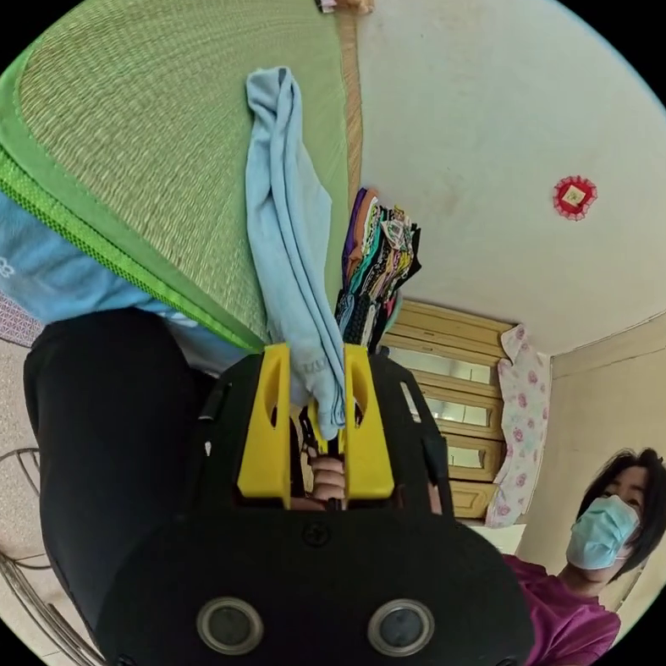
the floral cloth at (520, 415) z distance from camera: 2.0m
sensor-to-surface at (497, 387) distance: 2.2m
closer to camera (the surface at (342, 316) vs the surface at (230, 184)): the surface at (230, 184)
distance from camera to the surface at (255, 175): 0.3m
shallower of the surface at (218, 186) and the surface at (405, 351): the surface at (218, 186)
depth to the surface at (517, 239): 1.3m
